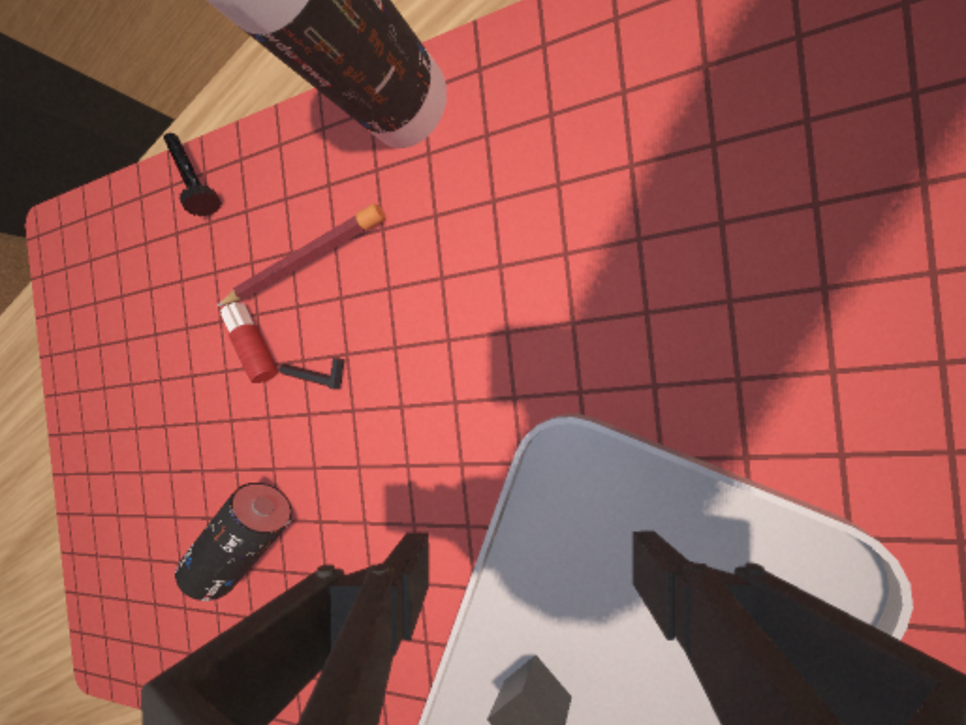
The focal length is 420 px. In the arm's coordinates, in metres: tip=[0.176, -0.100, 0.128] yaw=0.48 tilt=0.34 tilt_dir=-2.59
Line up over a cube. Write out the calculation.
Cube: at (530, 705)
Going straight down, the gripper lands at: (553, 519)
Gap right in the picture ≈ -0.005 m
Gap up in the picture ≈ -0.067 m
Picture right, in the arm's axes = (cos(yaw), sin(yaw)) = (cos(0.48), sin(0.48)) = (0.887, 0.462)
Picture up, in the arm's axes = (-sin(yaw), cos(yaw)) = (-0.462, 0.887)
Move = gap right · picture right + gap up · picture up = -0.005 · (0.887, 0.462) + (-0.067) · (-0.462, 0.887) = (0.027, -0.062) m
New position = tip + move = (0.176, -0.100) + (0.027, -0.062) = (0.203, -0.162) m
Length of the move = √(0.027² + (-0.062)²) = 0.068 m
Lined up before moving (within 0.02 m)? 0.068 ≥ 0.02, so no
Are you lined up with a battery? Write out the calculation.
Battery: at (233, 541)
Going straight down, the gripper lands at: (553, 519)
Gap right in the picture ≈ -0.157 m
Gap up in the picture ≈ -0.021 m
Picture right, in the arm's axes = (cos(yaw), sin(yaw)) = (cos(0.48), sin(0.48)) = (0.887, 0.462)
Picture up, in the arm's axes = (-sin(yaw), cos(yaw)) = (-0.462, 0.887)
Move = gap right · picture right + gap up · picture up = -0.157 · (0.887, 0.462) + (-0.021) · (-0.462, 0.887) = (-0.130, -0.091) m
New position = tip + move = (0.176, -0.100) + (-0.130, -0.091) = (0.046, -0.191) m
Length of the move = √((-0.130)² + (-0.091)²) = 0.159 m
Lined up (within 0.02 m)? 0.159 ≥ 0.02, so no
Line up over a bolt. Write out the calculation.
Bolt: at (194, 194)
Going straight down, the gripper lands at: (553, 519)
Gap right in the picture ≈ -0.197 m
Gap up in the picture ≈ 0.162 m
Picture right, in the arm's axes = (cos(yaw), sin(yaw)) = (cos(0.48), sin(0.48)) = (0.887, 0.462)
Picture up, in the arm's axes = (-sin(yaw), cos(yaw)) = (-0.462, 0.887)
Move = gap right · picture right + gap up · picture up = -0.197 · (0.887, 0.462) + 0.162 · (-0.462, 0.887) = (-0.250, 0.053) m
New position = tip + move = (0.176, -0.100) + (-0.250, 0.053) = (-0.074, -0.047) m
Length of the move = √((-0.250)² + 0.053²) = 0.256 m
Lined up before moving (within 0.02 m)? 0.256 ≥ 0.02, so no
